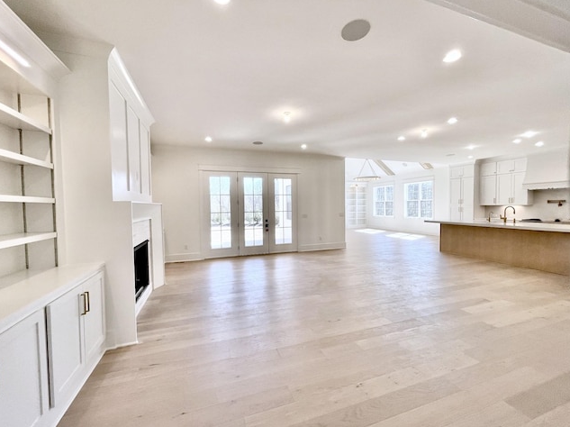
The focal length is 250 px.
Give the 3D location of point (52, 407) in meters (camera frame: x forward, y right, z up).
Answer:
(1.48, -1.37, -1.15)

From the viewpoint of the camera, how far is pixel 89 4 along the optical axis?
1.82 m

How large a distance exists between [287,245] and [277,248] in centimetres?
30

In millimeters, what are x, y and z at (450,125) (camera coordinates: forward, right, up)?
(4675, 3100, 1644)

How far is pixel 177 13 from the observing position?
1883 mm

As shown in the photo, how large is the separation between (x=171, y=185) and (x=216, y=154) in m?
1.29

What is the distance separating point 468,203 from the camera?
28.3ft

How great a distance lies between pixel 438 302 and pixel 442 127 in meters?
3.36

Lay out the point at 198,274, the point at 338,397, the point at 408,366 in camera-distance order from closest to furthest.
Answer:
the point at 338,397 → the point at 408,366 → the point at 198,274

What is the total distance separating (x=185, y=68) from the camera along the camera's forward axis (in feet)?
8.71

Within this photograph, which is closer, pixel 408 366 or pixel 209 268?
pixel 408 366

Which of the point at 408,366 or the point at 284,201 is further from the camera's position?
the point at 284,201

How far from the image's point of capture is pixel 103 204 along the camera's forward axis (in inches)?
89.1

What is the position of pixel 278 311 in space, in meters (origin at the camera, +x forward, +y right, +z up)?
(3.04, -0.08, -1.19)

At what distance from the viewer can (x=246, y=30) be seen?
6.81 feet

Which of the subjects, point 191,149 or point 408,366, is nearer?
point 408,366

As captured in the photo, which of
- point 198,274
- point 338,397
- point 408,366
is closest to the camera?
point 338,397

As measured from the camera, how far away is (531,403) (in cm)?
160

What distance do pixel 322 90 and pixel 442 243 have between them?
572 centimetres

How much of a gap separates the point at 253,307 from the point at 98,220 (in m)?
1.94

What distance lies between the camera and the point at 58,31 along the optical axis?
2088 millimetres

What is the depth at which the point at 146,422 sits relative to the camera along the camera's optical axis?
4.92ft

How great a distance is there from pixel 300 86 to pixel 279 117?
110 centimetres
